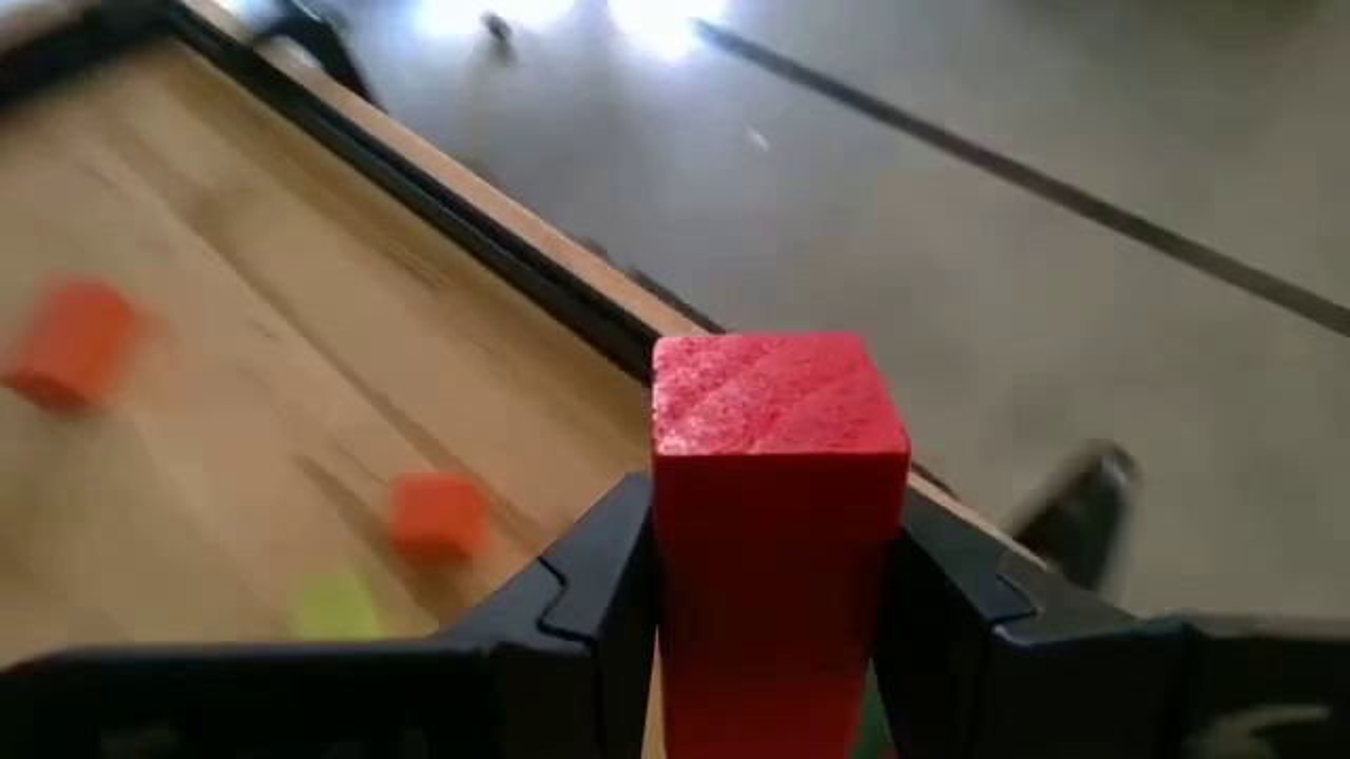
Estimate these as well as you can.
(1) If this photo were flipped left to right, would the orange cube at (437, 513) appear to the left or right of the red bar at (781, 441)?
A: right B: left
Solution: A
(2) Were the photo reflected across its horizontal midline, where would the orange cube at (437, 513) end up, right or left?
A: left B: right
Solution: A
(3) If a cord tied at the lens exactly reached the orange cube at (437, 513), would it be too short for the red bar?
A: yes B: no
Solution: B
